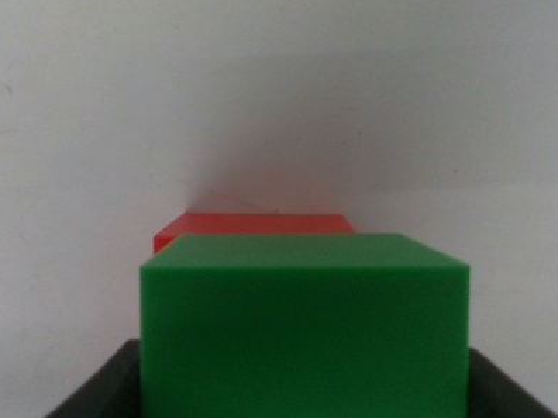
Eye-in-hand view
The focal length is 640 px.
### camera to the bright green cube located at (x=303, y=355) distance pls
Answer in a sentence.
The bright green cube located at (x=303, y=355) sits about 9.7 cm away.

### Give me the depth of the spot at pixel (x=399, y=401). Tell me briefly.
Approximately 9.9 cm.

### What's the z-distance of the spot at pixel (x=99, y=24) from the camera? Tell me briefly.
18.7 cm, roughly.

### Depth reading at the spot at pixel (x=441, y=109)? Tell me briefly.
19.1 cm from the camera.

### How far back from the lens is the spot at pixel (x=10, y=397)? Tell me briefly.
About 19.5 cm.

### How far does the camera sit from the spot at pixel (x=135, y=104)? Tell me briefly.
18.9 cm or so.

